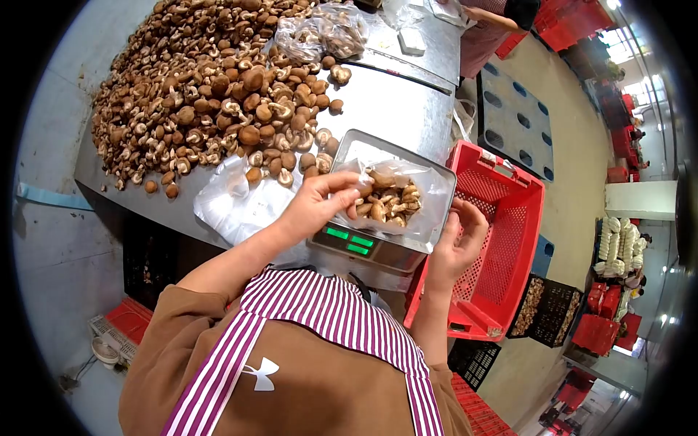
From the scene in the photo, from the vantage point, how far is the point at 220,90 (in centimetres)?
47.4

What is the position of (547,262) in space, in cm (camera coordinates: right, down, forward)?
(218.8, 50.8, 177.8)

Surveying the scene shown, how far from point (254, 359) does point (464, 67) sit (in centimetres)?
174.2

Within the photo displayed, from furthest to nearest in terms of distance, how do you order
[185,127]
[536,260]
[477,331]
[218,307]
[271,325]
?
[536,260]
[477,331]
[185,127]
[218,307]
[271,325]

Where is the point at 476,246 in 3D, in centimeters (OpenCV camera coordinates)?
(17.2, 4.0, 27.9)

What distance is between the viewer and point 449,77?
2.266ft

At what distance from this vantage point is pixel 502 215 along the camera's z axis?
85.9 cm

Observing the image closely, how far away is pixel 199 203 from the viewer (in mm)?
520

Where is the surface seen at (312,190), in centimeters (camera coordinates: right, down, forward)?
(-5.6, -3.6, 29.2)

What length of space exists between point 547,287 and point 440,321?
1.997 metres

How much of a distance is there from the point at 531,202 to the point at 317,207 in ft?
2.764

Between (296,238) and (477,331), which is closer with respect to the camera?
(296,238)

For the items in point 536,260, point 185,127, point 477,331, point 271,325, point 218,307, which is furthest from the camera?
point 536,260

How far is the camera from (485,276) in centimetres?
87.3

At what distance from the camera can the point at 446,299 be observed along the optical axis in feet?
1.040

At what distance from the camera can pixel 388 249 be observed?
605 millimetres

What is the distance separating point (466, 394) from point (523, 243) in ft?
3.945

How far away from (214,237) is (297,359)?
1.690ft

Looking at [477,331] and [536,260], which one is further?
[536,260]

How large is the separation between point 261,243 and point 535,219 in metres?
0.887

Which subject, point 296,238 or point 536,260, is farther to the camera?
point 536,260

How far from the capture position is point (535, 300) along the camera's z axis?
1.377 metres

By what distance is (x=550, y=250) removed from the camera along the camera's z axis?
178.8 centimetres
